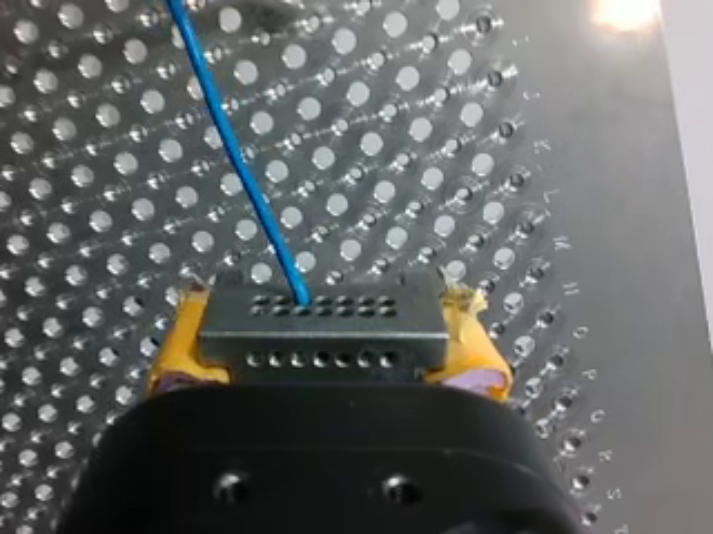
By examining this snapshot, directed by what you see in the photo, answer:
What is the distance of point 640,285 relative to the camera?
30.4 cm

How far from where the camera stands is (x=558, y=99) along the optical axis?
0.286 meters

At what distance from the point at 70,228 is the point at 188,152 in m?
0.069

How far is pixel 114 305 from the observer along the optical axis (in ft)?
1.048

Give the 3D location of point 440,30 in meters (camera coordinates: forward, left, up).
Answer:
(0.282, -0.034, 0.098)

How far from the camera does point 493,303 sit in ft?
1.015

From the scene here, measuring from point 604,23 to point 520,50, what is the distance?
34 mm

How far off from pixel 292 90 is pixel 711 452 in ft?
0.841

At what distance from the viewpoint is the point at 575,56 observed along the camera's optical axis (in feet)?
0.924

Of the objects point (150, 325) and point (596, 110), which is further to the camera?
point (150, 325)

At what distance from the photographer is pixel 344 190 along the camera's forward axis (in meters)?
0.300

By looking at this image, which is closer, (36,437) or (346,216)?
(346,216)

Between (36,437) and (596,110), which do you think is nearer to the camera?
(596,110)

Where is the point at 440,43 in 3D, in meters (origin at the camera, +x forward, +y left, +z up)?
(0.283, -0.034, 0.093)

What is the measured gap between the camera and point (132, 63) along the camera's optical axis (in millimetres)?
292

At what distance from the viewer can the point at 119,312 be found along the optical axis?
0.320 m

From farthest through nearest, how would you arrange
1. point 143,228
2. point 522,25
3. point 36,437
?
point 36,437, point 143,228, point 522,25

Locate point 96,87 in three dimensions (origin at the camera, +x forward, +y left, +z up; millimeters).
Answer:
(296, 115, 79)

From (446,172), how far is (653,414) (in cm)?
15.0

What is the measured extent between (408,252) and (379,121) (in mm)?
60

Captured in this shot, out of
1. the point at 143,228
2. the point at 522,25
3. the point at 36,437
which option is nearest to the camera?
the point at 522,25

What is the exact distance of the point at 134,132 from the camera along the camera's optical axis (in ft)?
0.984

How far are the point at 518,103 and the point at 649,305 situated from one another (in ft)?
0.355
